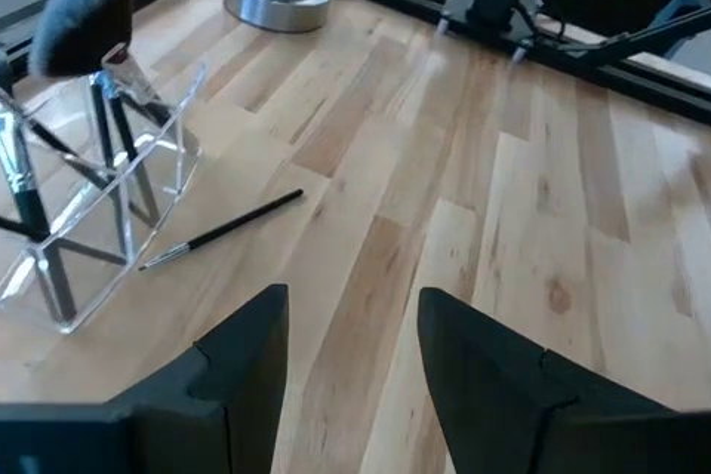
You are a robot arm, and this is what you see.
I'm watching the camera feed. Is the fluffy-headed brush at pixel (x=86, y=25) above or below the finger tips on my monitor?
above
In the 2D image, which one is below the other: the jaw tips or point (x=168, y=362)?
point (x=168, y=362)
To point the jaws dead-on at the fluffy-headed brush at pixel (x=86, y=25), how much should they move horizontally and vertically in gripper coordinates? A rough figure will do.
0.13 metres to the left; 0.07 metres up
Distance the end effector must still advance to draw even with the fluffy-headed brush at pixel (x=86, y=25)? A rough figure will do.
0.17 metres
